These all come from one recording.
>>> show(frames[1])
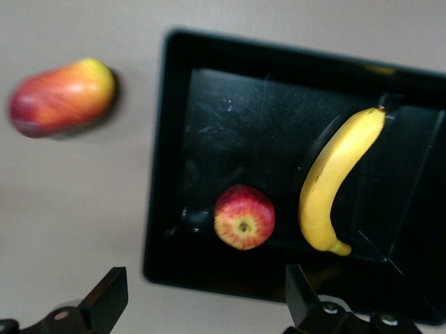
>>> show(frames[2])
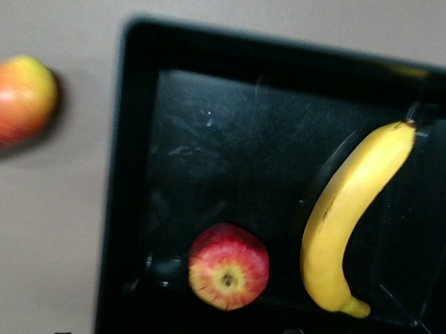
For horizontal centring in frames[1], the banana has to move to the left.
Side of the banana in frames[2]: right.
